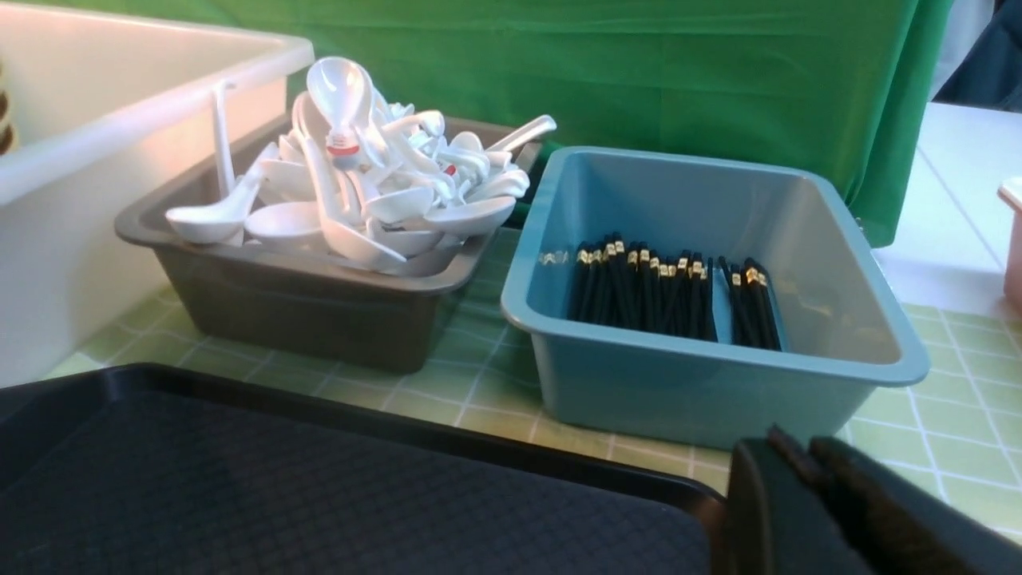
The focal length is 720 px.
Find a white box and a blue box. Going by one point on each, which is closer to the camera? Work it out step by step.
White box: pixel (112, 74), depth ≈ 71.9 cm
Blue box: pixel (697, 392), depth ≈ 41.0 cm
Compare the depths: 41.0 < 71.9
Answer: blue box
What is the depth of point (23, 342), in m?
0.44
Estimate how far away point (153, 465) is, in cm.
40.7
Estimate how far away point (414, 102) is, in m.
0.71
